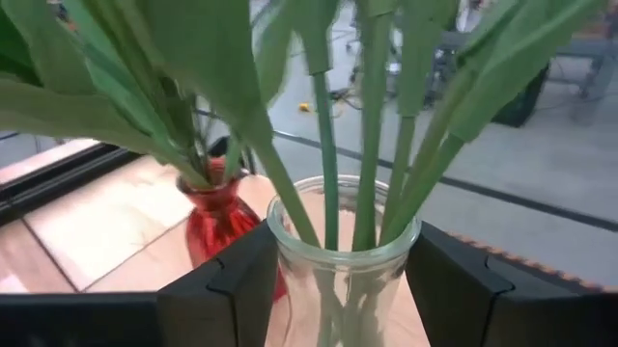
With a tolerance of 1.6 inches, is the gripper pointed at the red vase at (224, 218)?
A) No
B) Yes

A) No

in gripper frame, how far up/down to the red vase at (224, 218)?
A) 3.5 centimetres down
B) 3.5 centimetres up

A) 3.5 centimetres down

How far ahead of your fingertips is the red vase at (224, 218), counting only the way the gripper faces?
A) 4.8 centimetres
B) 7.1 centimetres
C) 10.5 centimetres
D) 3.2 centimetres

B) 7.1 centimetres

